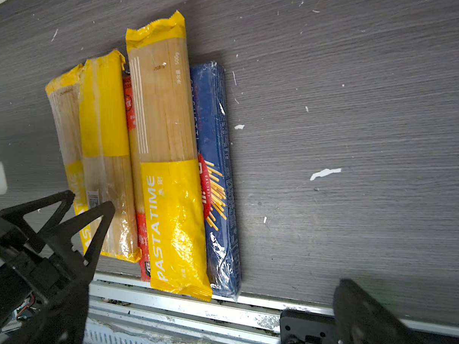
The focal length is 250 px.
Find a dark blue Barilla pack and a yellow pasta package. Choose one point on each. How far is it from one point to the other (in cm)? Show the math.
Dark blue Barilla pack: at (208, 74), depth ~ 29.8 cm
Yellow pasta package: at (155, 43), depth ~ 29.1 cm
Gap across the image ~ 6.8 cm
Depth gap = 29.8 - 29.1 = 0.7 cm
Distance = sqrt(gap across the image**2 + depth gap**2) = sqrt(6.8**2 + 0.7**2) = 6.8 cm
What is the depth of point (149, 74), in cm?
29.6
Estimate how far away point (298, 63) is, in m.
0.29
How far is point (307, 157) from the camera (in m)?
0.30
